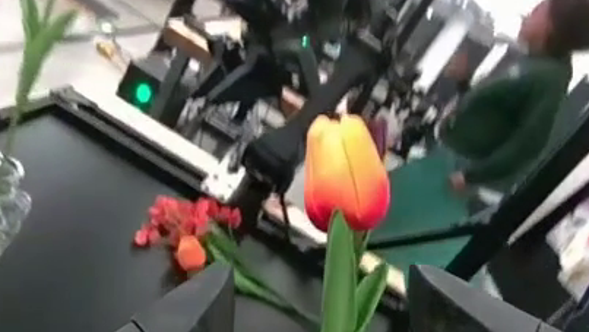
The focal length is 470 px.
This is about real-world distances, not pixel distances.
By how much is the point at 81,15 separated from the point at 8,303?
12.840 ft

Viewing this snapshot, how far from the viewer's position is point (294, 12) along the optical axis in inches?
20.91

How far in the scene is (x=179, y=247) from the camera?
0.631 metres

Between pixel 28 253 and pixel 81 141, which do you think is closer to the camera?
pixel 28 253

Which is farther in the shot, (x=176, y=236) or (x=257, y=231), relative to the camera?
(x=257, y=231)

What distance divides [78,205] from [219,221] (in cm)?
21.0

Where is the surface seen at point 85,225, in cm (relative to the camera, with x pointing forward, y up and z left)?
(60.1, -7.8, 27.1)

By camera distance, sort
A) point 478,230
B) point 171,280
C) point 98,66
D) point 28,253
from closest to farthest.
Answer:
point 28,253 < point 171,280 < point 478,230 < point 98,66

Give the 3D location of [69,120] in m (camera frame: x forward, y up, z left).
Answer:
(0.787, 0.075, 0.375)

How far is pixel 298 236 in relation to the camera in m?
0.831

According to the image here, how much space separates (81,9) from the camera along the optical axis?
3.959 m

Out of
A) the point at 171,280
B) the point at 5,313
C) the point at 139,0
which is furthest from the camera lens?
the point at 139,0

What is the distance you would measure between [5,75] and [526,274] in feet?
11.525

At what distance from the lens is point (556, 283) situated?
294.3cm

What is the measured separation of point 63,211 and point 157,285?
15.8 cm

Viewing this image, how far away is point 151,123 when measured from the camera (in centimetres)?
91.8

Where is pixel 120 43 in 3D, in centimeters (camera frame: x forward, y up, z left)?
(379.6, 96.6, 137.9)

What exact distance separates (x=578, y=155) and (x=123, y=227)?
656 millimetres

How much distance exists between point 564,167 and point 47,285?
708mm

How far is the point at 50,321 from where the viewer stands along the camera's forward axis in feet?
1.501

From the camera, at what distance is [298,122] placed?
0.766 m

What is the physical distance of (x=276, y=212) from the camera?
861 mm
